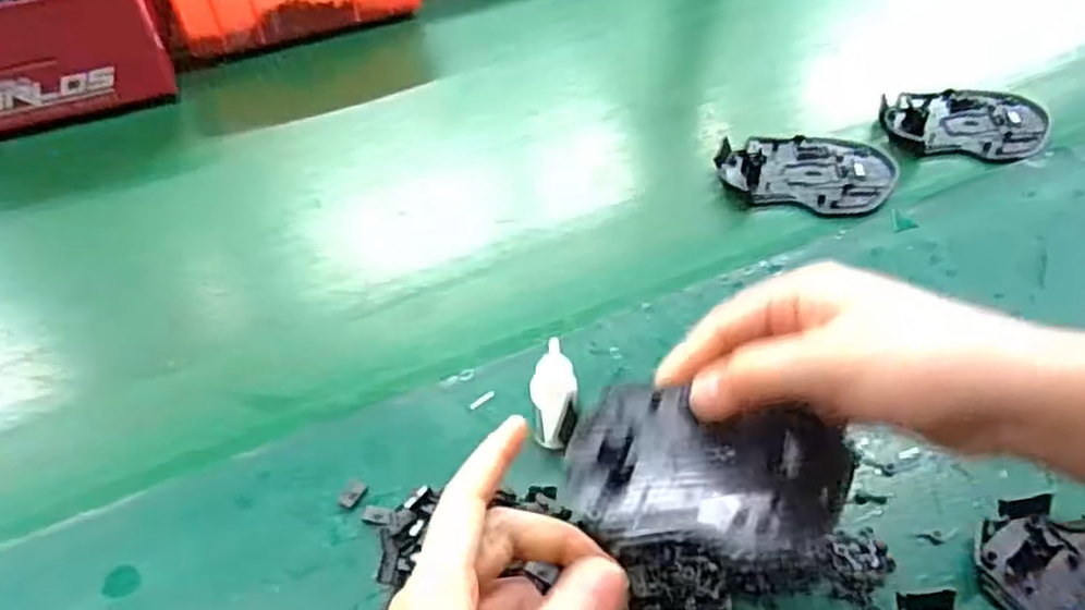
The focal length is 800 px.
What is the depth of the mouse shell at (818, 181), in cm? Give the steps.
Endpoints: (713, 162), (897, 183)
True size ≈ 12.4 cm
Size in the image = √((897 - 713)² + (183 - 162)²) = 185 px
Depth = focal length · true size / size in the image = 800 · 12.4 / 185 = 53.6 cm
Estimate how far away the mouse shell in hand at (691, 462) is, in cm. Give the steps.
Endpoints: (564, 462), (853, 473)
True size ≈ 11.0 cm
Size in the image = √((853 - 564)² + (473 - 462)²) = 289 px
Depth = focal length · true size / size in the image = 800 · 11.0 / 289 = 30.4 cm
